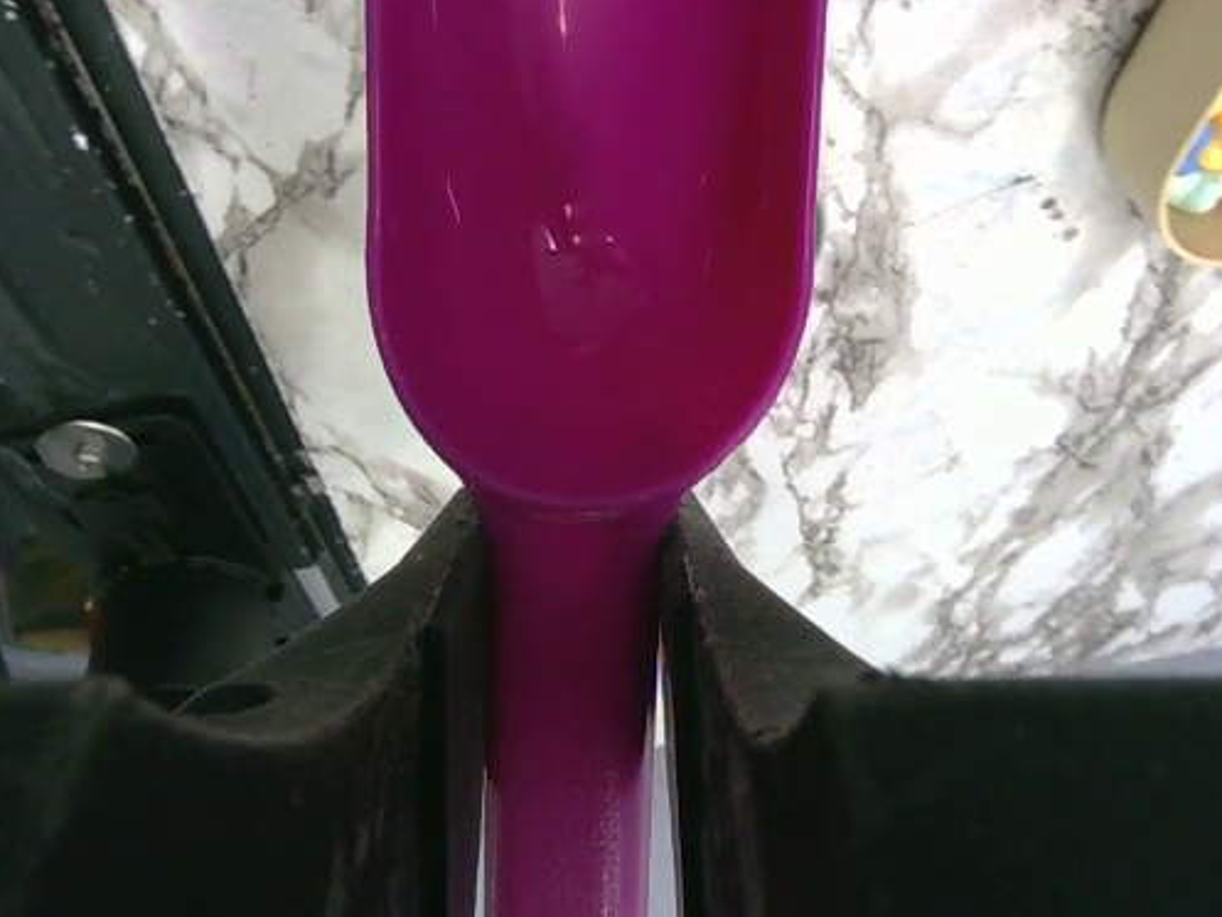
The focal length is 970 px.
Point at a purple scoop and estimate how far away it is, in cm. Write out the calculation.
Location: (596, 114)
Edges: (387, 366), (788, 366)
Size in the image = 788 - 387 = 401 px
Actual size: about 5.2 cm
Distance from the camera = focal length * actual size / size in the image = 970 * 5.2 / 401 = 12.6 cm
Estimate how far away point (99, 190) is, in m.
0.26
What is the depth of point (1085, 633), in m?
0.57
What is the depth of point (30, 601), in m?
0.38
